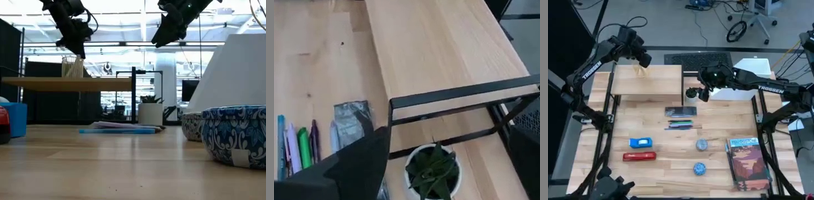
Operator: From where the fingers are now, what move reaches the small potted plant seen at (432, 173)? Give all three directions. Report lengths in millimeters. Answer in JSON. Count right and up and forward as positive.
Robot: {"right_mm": -6, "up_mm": -125, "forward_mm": 117}
